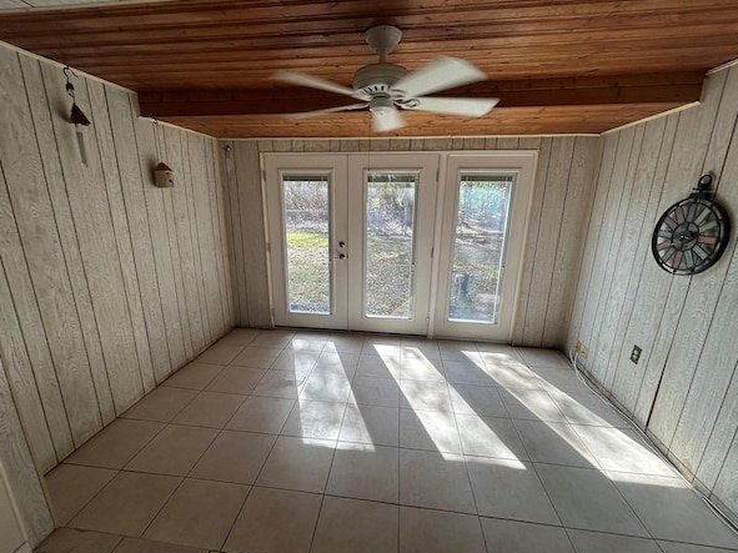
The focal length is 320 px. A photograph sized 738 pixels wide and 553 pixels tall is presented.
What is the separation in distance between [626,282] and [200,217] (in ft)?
12.4

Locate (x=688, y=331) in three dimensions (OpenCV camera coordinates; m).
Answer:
(1.89, 0.33, 1.94)

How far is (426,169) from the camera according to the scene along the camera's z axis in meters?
3.25

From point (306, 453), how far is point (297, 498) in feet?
1.01

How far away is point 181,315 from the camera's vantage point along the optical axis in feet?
9.46

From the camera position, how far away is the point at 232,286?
3765 millimetres

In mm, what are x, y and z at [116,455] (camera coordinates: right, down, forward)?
(-1565, 1106, 1877)

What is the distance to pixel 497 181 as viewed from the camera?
3.23 metres

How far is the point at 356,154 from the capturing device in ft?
10.8

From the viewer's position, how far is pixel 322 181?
3398 millimetres

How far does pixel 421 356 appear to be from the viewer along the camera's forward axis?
10.6 feet

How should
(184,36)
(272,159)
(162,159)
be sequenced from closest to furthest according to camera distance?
(184,36), (162,159), (272,159)

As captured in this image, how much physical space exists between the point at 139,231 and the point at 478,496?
114 inches

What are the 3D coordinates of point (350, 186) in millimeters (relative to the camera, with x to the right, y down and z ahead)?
(-208, -955, 3360)

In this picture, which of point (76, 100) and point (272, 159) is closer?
point (76, 100)

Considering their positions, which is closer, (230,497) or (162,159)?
(230,497)

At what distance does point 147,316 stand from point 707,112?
3.99 m

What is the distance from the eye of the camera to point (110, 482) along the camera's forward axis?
66.8 inches

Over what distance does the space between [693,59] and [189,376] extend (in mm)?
4030

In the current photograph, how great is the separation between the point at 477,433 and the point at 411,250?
191 centimetres

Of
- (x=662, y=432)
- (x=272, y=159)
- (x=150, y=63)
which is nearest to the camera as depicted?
(x=150, y=63)

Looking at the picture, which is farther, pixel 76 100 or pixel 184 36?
pixel 76 100

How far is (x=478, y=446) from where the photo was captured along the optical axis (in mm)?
2064
